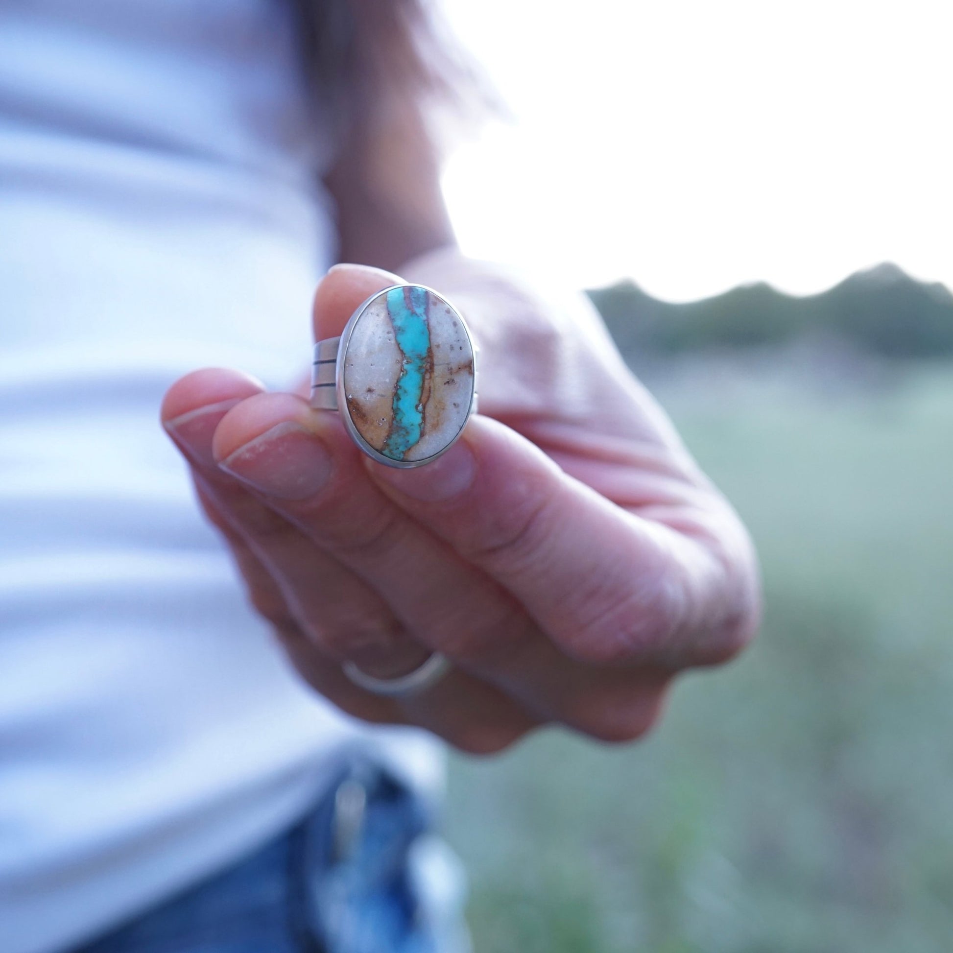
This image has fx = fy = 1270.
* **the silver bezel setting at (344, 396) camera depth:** 14 centimeters
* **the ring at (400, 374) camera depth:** 14 centimeters
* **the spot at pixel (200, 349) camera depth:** 18 centimeters
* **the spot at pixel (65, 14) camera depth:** 18 centimeters
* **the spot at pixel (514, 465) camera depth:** 14 centimeters
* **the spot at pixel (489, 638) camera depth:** 16 centimeters
